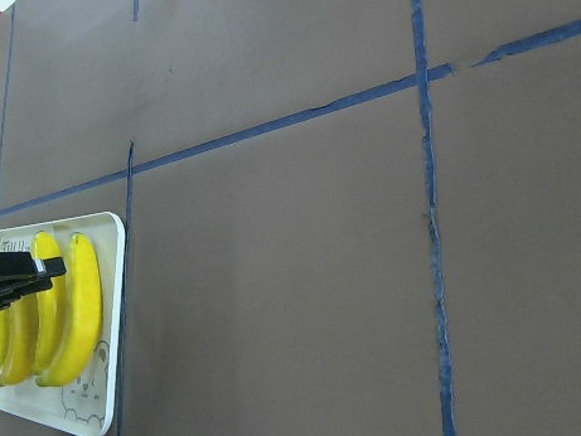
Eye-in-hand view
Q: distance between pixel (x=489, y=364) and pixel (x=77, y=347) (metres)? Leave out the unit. 0.477
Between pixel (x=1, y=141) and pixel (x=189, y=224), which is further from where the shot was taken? pixel (x=1, y=141)
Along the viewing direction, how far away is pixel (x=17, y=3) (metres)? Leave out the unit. 1.033
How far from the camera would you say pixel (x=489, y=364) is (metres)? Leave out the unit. 0.398
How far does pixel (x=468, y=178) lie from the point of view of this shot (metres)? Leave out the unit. 0.422
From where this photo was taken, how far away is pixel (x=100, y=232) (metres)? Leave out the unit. 0.735
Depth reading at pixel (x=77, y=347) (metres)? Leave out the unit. 0.680
